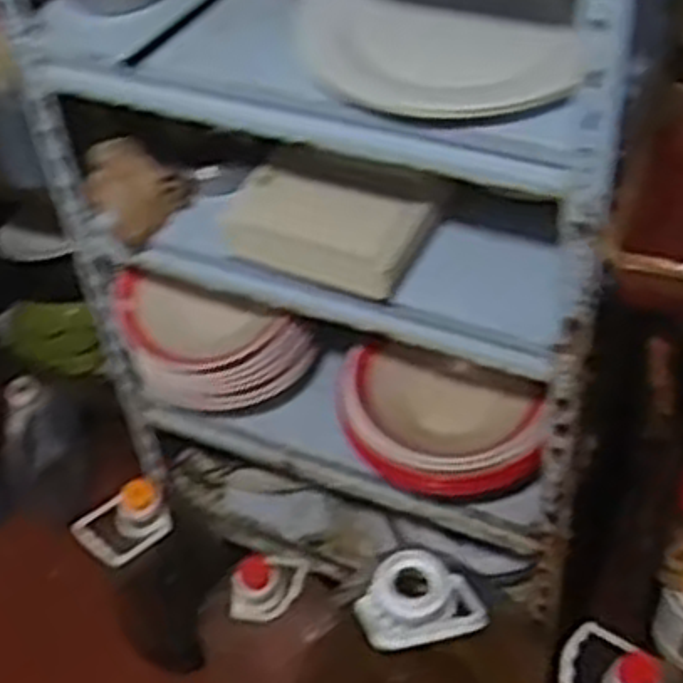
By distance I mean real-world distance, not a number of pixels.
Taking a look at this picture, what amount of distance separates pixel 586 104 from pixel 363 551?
2.799 feet

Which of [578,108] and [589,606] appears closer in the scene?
[578,108]

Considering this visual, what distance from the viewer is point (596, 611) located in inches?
54.10

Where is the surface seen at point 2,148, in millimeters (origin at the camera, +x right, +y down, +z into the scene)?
(-452, -257, 1462)

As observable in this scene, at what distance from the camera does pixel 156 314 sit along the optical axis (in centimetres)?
132.5

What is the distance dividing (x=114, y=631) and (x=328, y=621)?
0.415 metres

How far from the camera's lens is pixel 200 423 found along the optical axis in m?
1.417

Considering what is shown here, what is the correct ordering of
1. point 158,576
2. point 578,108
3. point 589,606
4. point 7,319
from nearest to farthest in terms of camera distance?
point 578,108 < point 589,606 < point 158,576 < point 7,319

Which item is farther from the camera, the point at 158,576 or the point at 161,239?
the point at 158,576

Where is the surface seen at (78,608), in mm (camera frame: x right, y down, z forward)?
(-393, 396, 1691)

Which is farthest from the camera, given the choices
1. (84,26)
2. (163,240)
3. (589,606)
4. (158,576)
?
(158,576)

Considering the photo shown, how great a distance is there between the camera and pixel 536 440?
1.148 metres

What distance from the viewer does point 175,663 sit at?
1.570 m

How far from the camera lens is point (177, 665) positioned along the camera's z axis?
157.0cm

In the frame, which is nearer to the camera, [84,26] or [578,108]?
[578,108]

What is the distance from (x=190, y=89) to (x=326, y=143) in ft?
0.454

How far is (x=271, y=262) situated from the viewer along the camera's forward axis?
1.096 metres

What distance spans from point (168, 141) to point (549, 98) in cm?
53.0

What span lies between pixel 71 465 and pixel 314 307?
771 mm

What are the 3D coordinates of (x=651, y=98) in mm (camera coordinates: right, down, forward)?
(303, -237, 1078)

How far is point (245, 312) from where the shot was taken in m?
1.319

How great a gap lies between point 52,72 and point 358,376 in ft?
1.515

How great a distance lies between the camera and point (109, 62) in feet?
3.330
